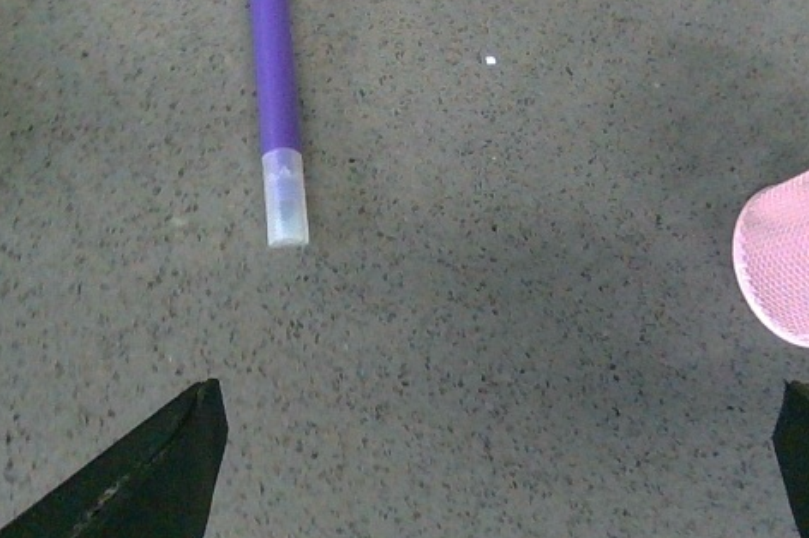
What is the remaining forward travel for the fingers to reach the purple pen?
The approach depth from the fingertips to the purple pen is about 7.1 in.

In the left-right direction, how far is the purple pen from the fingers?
The lateral offset of the purple pen from the gripper fingertips is 2.6 in left.

